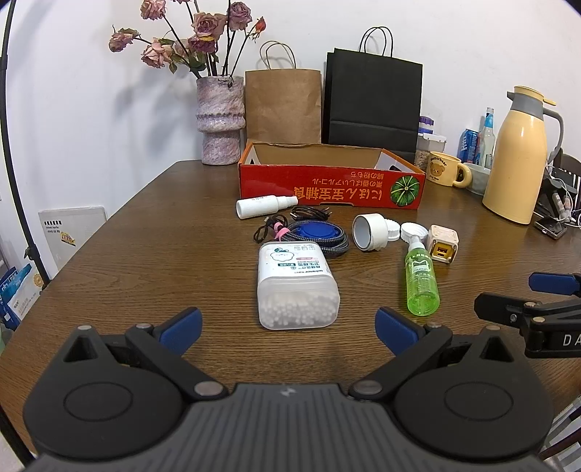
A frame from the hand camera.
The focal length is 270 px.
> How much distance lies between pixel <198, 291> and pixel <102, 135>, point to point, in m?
0.824 metres
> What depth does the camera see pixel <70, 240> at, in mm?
886 millimetres
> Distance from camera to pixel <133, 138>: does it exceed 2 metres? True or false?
False
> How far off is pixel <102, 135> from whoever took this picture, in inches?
28.3 inches
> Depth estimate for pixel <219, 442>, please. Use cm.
4.0 centimetres
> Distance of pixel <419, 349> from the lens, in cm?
7.3 centimetres
